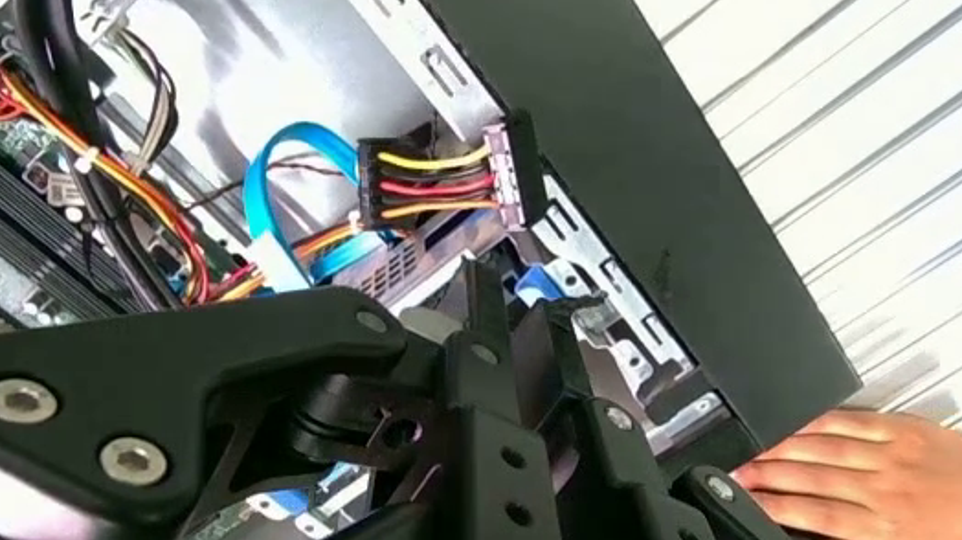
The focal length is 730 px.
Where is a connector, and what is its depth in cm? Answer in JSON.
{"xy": [522, 197], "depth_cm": 16.1}
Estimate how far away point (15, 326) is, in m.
0.353
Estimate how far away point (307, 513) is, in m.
0.244
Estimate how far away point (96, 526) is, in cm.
6.5
